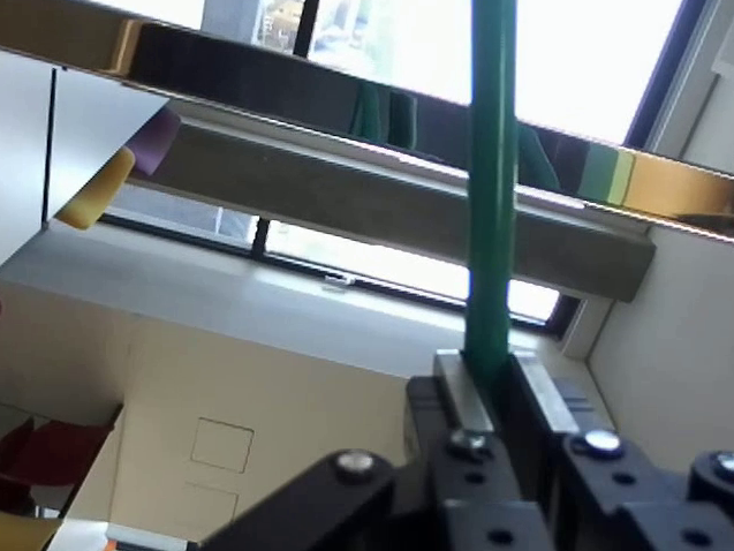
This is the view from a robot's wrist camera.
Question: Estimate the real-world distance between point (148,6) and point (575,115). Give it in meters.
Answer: It comes to 2.093 meters.

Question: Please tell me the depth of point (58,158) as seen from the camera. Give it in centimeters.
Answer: Point (58,158) sits about 183.8 centimeters away.

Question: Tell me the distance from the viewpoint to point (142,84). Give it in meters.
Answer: It's 0.297 meters away.

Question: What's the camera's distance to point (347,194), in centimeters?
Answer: Maybe 342.9 centimeters.

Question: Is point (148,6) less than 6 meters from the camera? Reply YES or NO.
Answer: YES

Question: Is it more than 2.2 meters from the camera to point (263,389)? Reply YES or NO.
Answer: YES

